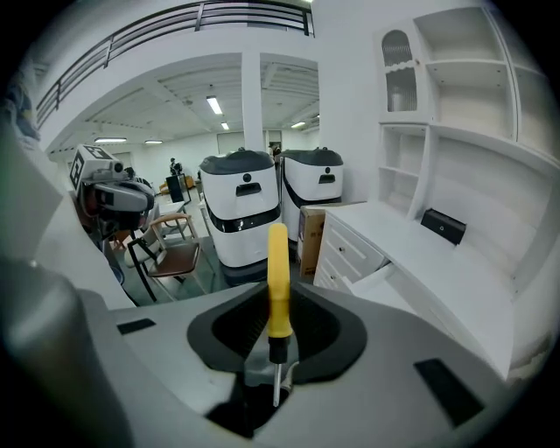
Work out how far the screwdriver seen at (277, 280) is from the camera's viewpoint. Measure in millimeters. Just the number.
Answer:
101
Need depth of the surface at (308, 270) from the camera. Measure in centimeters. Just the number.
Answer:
112.4
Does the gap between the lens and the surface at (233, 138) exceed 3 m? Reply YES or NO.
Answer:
YES
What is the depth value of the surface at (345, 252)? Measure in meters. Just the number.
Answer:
0.594
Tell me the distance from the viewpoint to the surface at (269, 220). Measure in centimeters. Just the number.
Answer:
96.1
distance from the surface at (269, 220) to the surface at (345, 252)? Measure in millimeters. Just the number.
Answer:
563
